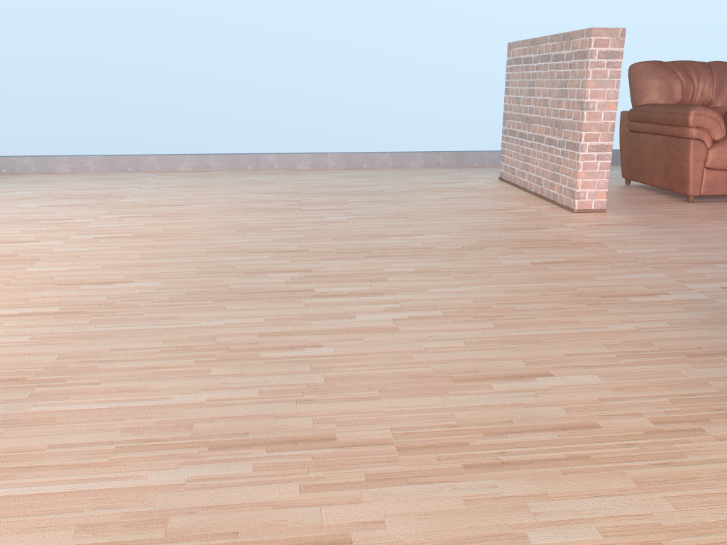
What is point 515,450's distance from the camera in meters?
1.35

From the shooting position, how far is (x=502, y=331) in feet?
6.58

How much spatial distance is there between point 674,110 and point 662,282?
2132 mm

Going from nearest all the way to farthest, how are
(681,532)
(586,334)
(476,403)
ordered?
(681,532)
(476,403)
(586,334)

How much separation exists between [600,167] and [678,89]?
4.47 ft

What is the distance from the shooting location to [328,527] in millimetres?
1116

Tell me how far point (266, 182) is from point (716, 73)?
3.46 metres

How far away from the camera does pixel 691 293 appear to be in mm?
2366

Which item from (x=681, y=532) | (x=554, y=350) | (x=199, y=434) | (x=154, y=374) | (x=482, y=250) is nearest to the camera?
(x=681, y=532)

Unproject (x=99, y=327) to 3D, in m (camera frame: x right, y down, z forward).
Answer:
(-0.85, 0.18, 2.03)

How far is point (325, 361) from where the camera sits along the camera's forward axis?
1782mm

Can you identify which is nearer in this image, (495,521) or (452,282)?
(495,521)

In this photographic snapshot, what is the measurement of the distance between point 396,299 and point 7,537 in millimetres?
1453

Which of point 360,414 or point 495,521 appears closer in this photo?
point 495,521

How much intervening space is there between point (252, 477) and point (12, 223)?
2.94m

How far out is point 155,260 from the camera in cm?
279

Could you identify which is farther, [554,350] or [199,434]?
[554,350]

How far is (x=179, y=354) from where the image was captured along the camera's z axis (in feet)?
5.99

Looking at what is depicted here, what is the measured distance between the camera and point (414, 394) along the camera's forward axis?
5.22 ft

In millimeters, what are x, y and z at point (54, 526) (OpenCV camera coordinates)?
(-549, 451, 1118)

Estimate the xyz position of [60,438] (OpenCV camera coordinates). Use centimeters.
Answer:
(-67, 37, 139)

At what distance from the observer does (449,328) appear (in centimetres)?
203

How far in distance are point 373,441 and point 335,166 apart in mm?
4622
